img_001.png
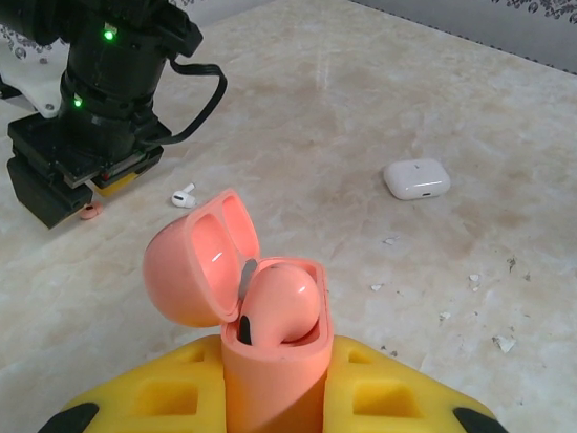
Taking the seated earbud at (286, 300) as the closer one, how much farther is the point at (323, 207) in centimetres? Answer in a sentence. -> The difference in camera distance, the point at (323, 207) minus the seated earbud at (286, 300), is 31.6 centimeters.
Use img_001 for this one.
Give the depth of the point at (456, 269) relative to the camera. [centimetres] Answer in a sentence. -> From the lens, the point at (456, 269) is about 34.6 centimeters away.
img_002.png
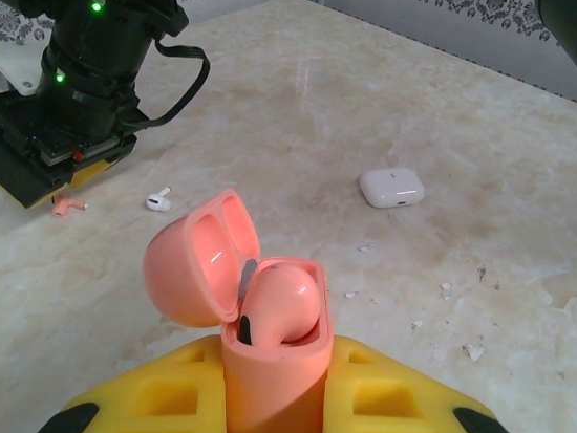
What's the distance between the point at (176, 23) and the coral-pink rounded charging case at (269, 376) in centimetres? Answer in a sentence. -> The point at (176, 23) and the coral-pink rounded charging case at (269, 376) are 24.4 centimeters apart.
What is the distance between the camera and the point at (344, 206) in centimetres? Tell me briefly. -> The point at (344, 206) sits 40.5 centimeters from the camera.
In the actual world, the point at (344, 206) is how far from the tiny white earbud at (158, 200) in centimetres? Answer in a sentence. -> The segment joining the point at (344, 206) and the tiny white earbud at (158, 200) has a length of 17.6 centimeters.
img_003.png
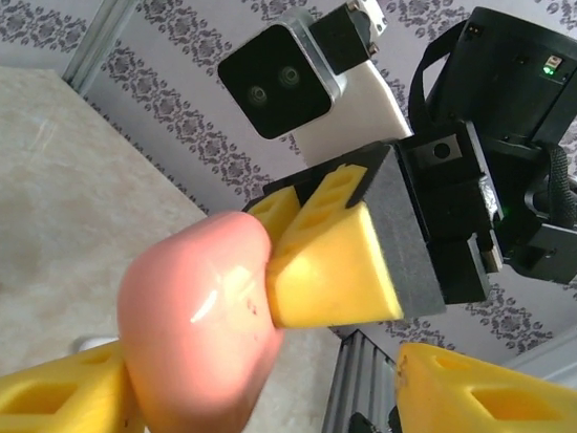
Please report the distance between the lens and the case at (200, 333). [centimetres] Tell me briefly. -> The depth of the case at (200, 333) is 7.5 centimeters.
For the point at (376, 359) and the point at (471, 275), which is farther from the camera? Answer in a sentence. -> Of the point at (376, 359) and the point at (471, 275), the one farther from the camera is the point at (376, 359).
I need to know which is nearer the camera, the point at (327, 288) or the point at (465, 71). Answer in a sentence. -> Comparing the point at (327, 288) and the point at (465, 71), the smaller distance from the camera belongs to the point at (327, 288).
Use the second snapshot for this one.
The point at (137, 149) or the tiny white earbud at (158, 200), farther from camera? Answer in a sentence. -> Between the point at (137, 149) and the tiny white earbud at (158, 200), the one lying at greater depth is the point at (137, 149).
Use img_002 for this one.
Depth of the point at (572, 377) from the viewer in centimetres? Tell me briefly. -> The point at (572, 377) is at a depth of 29.9 centimeters.
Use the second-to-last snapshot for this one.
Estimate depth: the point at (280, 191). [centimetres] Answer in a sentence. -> The range from the camera to the point at (280, 191) is 41.1 centimeters.
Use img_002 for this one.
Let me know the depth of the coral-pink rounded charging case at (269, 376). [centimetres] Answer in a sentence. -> Seen from the camera, the coral-pink rounded charging case at (269, 376) lies at a depth of 6.7 centimeters.
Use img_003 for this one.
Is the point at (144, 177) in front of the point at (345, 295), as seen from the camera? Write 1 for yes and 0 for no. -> 0
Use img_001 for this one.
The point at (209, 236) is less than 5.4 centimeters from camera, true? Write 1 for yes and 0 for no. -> 0
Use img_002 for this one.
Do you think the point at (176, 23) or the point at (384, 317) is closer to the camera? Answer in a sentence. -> In the depth comparison of the point at (176, 23) and the point at (384, 317), the closer one is the point at (176, 23).
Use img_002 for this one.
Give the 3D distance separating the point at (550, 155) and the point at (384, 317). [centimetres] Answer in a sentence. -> The segment joining the point at (550, 155) and the point at (384, 317) has a length of 32.3 centimeters.
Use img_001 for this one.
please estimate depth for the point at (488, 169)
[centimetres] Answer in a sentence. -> Seen from the camera, the point at (488, 169) lies at a depth of 43.6 centimeters.
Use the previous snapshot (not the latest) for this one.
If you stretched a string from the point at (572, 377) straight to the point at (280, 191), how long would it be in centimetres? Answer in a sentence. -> In the real scene, the point at (572, 377) and the point at (280, 191) are separated by 27.5 centimeters, point to point.
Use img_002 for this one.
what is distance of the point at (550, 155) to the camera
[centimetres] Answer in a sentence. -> In camera coordinates, the point at (550, 155) has a depth of 49.0 centimeters.
